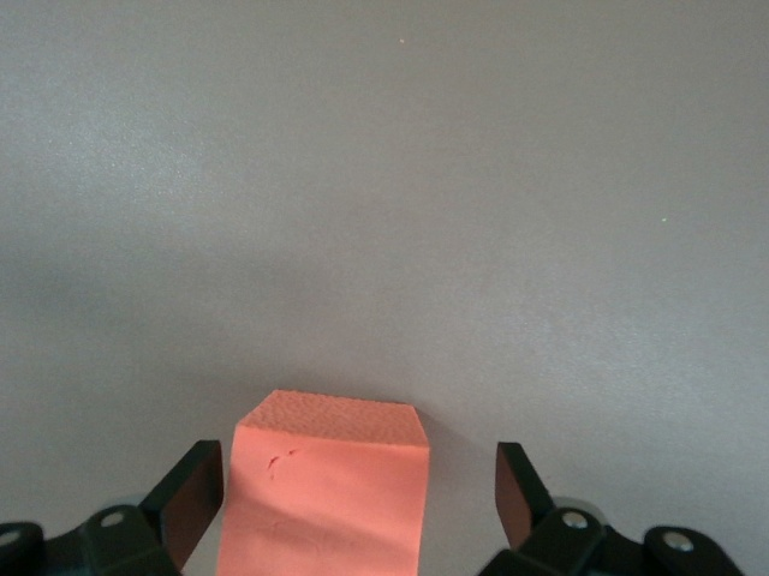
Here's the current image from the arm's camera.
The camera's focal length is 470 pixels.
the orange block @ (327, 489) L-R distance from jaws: Left 7 mm
